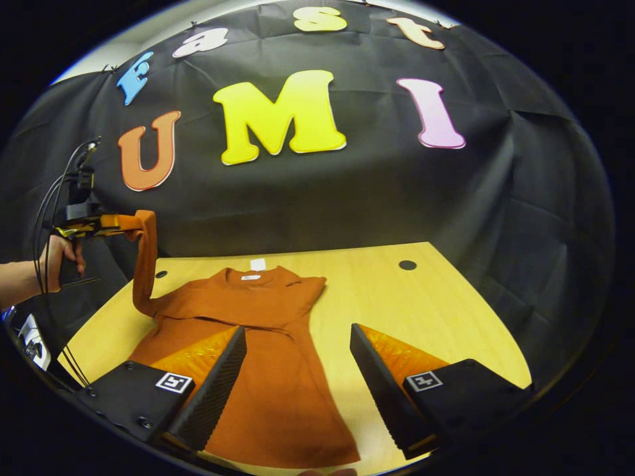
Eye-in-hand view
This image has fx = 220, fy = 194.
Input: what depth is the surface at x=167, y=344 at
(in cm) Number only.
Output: 30.5
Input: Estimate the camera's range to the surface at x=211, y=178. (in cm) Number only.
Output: 56.9
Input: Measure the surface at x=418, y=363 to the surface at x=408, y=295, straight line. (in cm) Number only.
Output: 40.0
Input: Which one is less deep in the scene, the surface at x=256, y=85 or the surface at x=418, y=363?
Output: surface at x=418, y=363
